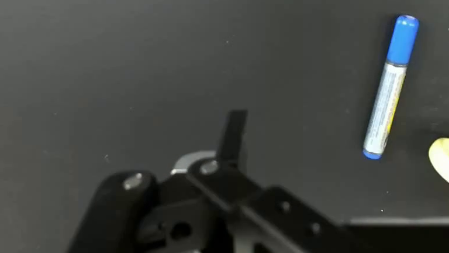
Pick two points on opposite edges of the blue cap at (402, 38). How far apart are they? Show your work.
Physical size ≈ 4.0 cm
Endpoints: (396, 64), (409, 16)
Size in the image = √((409 - 396)² + (64 - 16)²) = 50 px
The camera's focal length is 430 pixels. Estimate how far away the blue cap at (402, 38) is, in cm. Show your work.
Distance = focal length · physical size / size in the image = 430 · 4.0 / 50 = 34.4 cm
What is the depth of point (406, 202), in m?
0.421
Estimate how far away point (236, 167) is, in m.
0.123
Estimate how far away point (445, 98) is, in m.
0.374
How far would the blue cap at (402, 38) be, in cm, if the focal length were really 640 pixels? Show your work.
Distance = focal length · physical size / size in the image = 640 · 4.0 / 50 = 51.2 cm
